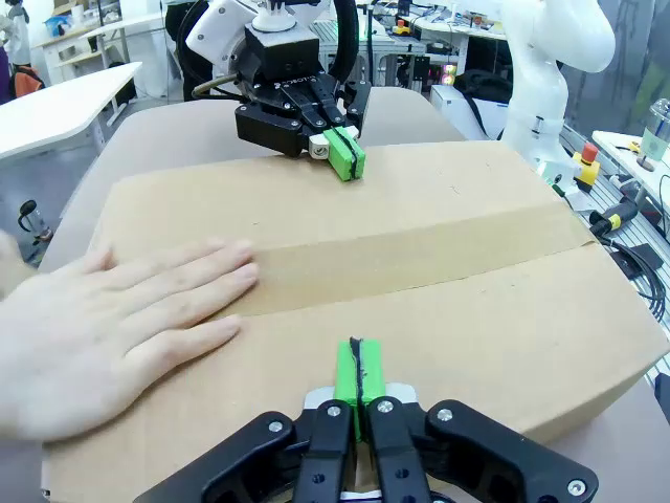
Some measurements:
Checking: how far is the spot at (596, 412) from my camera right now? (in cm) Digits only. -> 18
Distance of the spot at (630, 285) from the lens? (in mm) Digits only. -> 188
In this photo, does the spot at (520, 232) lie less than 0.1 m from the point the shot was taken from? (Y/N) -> N
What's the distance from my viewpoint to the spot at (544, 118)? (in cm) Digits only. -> 58
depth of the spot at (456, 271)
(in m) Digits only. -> 0.20
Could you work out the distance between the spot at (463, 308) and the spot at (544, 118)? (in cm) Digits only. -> 58
